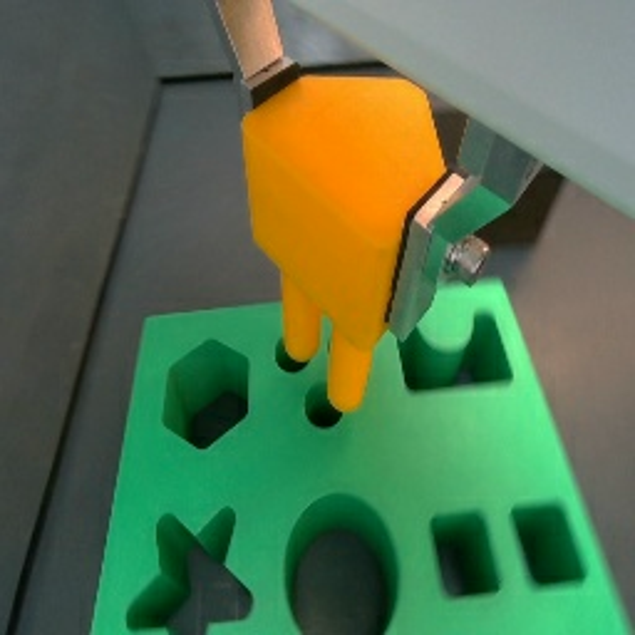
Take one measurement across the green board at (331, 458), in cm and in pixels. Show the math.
Real span ≈ 22.8 cm
Endpoints: (122, 458), (564, 458)
Span in the image = 564 − 122 = 442 px
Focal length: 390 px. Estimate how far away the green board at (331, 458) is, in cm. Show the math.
Distance = focal length × real span / span in the image = 390 × 22.8 / 442 = 20.1 cm
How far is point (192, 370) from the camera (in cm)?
24.2
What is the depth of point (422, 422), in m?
0.21
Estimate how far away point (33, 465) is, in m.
0.24
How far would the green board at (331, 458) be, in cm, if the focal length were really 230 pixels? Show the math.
Distance = focal length × real span / span in the image = 230 × 22.8 / 442 = 11.9 cm
